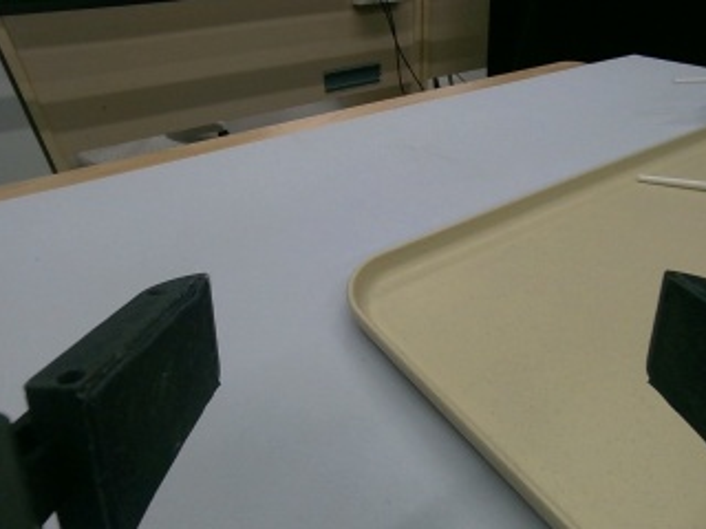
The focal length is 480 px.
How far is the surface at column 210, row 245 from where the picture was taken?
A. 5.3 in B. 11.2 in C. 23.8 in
B
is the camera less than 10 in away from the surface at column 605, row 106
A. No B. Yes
A
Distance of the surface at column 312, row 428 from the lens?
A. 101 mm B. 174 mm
B
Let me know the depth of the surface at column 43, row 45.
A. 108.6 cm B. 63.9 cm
A
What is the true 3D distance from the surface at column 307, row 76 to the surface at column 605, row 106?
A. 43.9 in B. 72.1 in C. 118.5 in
A
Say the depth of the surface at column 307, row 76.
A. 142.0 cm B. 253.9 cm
A
